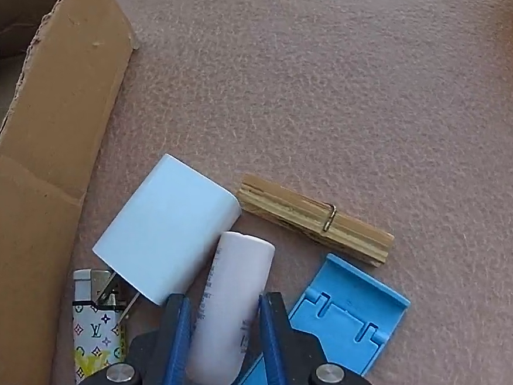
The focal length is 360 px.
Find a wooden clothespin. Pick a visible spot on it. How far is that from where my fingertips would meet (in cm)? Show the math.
Where the fingertips would meet: pixel (227, 312), depth ≈ 12.9 cm
Wooden clothespin: pixel (317, 221), depth ≈ 12.4 cm
Ahead = object depth - fingertip depth = 12.4 - 12.9 = -0.5 cm
Right of the fingertips ≈ 3.1 cm
Down from the fingertips ≈ -3.4 cm
Distance = √(ahead² + right² + down²) = √((-0.5)² + 3.1² + (-3.4)²) = 4.6 cm
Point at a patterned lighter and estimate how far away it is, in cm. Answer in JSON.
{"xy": [97, 332], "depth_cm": 13.0}
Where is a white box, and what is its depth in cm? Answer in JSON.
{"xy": [164, 238], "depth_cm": 12.2}
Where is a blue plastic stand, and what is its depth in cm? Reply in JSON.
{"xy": [334, 338], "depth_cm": 12.0}
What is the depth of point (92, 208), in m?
0.156
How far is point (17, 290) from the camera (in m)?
0.111
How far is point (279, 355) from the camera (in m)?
0.087
